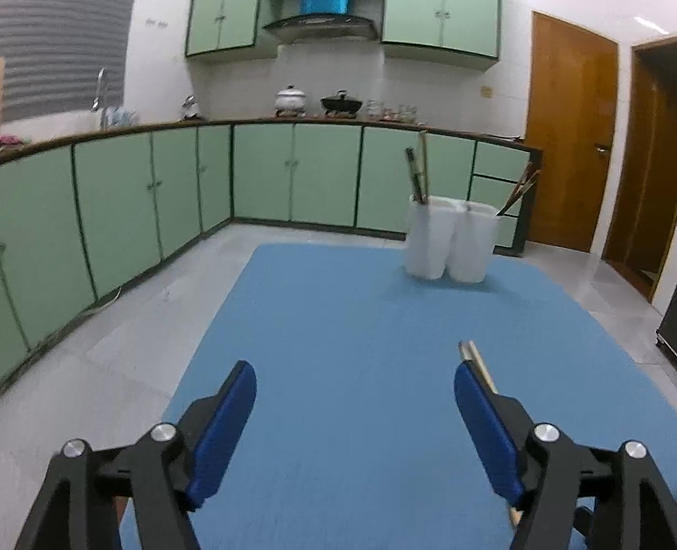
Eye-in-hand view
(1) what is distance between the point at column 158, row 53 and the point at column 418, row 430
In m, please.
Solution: Around 2.72 m.
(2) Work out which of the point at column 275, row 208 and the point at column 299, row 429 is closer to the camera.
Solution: The point at column 299, row 429.
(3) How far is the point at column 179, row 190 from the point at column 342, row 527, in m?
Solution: Around 1.92 m.
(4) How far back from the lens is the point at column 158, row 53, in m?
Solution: Around 1.80 m.
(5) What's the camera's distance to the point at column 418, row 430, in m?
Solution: Around 0.27 m.
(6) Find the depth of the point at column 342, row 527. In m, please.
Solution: Around 0.18 m.
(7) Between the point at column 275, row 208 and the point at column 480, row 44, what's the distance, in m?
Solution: Around 1.86 m.
